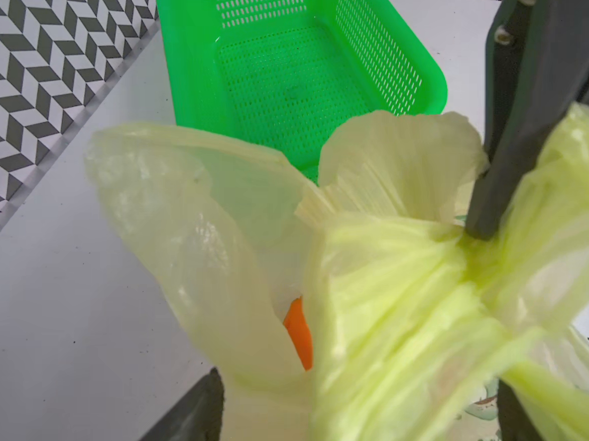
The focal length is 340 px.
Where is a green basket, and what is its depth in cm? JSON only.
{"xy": [294, 50], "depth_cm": 50.1}
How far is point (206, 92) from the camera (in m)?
0.394
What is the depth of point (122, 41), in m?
0.500
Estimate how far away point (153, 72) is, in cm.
49.2
